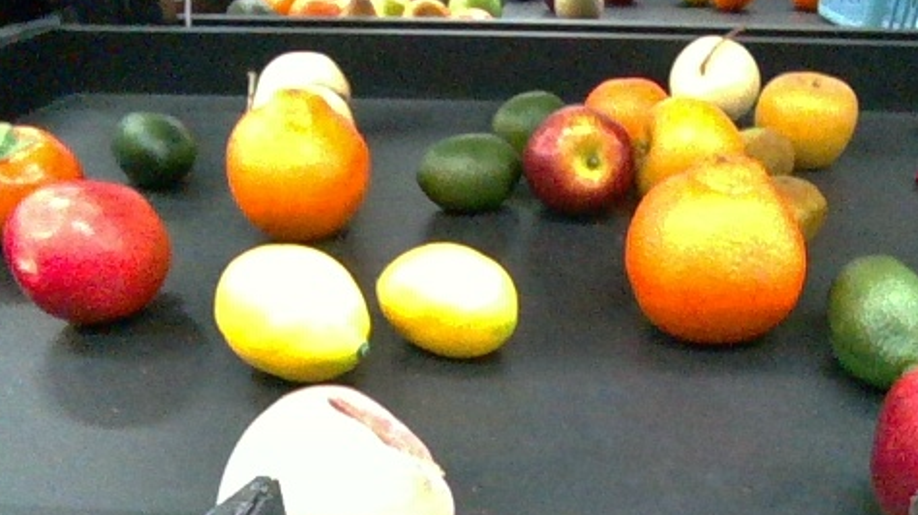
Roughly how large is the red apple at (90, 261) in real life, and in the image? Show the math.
True size: about 8.2 cm
Edges: (65, 183), (111, 323)
Size in pixels = sqrt((111 - 65)^2 + (323 - 183)^2) = 147 px
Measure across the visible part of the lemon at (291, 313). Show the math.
True size: about 7.7 cm
Edges: (214, 313), (368, 313)
Size in pixels = 368 - 214 = 154 px
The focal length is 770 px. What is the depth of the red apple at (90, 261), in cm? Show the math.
Depth = focal length * true size / size in pixels = 770 * 8.2 / 147 = 43.0 cm
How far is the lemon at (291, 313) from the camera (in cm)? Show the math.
Depth = focal length * true size / size in pixels = 770 * 7.7 / 154 = 38.5 cm
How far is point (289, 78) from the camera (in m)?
0.68
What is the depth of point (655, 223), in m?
0.42
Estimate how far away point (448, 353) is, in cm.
42.1
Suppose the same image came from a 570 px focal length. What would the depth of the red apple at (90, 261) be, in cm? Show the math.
Depth = focal length * true size / size in pixels = 570 * 8.2 / 147 = 31.8 cm
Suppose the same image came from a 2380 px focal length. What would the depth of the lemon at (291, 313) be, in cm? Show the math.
Depth = focal length * true size / size in pixels = 2380 * 7.7 / 154 = 119.0 cm
